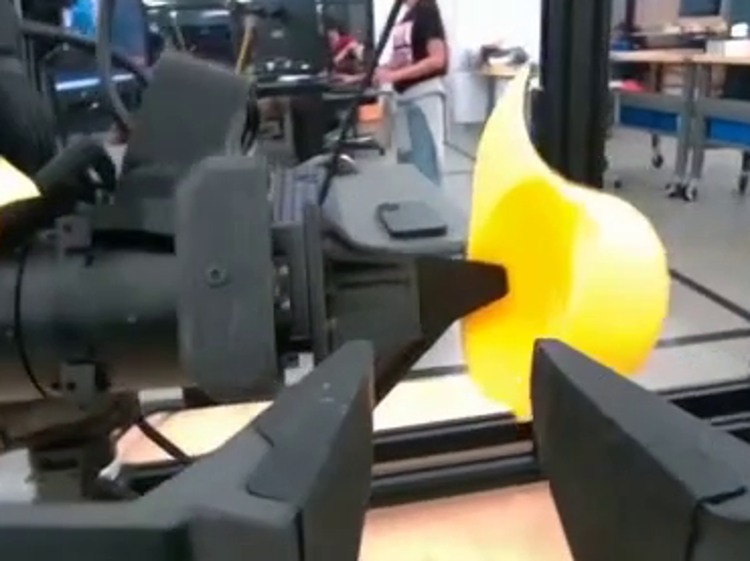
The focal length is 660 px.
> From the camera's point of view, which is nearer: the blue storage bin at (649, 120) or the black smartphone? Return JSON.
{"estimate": "black smartphone"}
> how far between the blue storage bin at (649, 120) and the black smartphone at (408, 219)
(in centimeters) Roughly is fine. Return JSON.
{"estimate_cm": 415}
